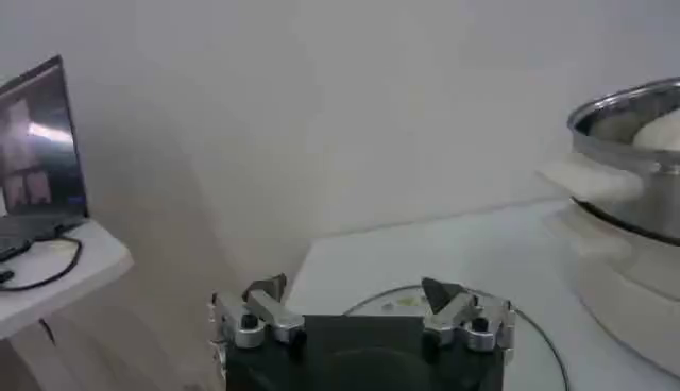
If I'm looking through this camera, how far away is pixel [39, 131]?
Approx. 62.0 cm
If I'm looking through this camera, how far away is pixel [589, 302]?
Approx. 39.3 cm
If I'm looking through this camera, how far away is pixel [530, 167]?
Approx. 63.9 cm
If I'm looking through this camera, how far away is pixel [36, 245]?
Approx. 48.3 cm
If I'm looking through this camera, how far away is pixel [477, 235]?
Approx. 61.3 cm
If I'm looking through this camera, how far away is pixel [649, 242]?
Approx. 28.0 cm
